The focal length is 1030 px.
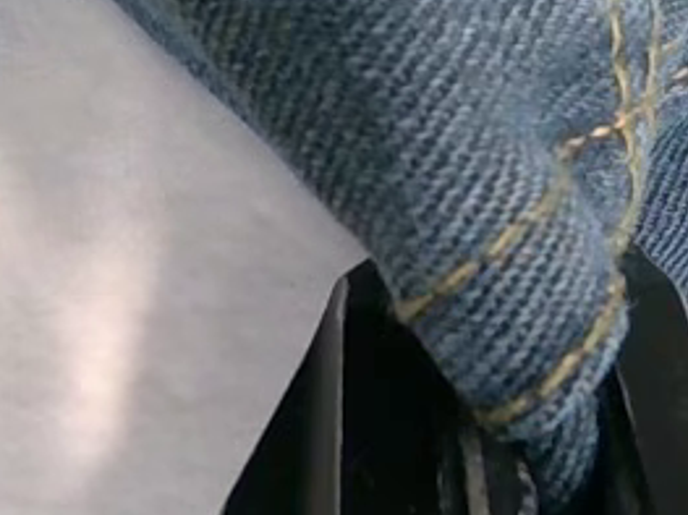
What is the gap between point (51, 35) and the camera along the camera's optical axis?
9.1cm

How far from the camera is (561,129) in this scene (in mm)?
67

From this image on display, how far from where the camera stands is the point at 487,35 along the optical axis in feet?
0.202

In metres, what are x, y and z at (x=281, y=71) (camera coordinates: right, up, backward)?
(-0.004, 0.011, -0.063)

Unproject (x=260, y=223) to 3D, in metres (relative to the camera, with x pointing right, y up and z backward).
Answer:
(-0.008, 0.003, -0.099)

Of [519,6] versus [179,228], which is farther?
[179,228]

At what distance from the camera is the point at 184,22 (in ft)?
0.222

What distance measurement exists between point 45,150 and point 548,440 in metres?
0.053

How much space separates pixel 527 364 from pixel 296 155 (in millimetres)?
20

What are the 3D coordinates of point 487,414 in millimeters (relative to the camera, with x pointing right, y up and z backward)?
(9, -9, -62)

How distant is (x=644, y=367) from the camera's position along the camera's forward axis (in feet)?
0.213

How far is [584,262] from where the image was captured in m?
0.062

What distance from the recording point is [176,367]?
0.318 feet

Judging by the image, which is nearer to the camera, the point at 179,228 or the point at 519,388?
the point at 519,388

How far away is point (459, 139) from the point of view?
0.060 meters

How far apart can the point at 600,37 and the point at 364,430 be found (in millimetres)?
31

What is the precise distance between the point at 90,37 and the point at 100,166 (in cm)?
1.2

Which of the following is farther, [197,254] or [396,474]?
[197,254]

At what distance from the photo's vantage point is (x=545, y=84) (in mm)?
65
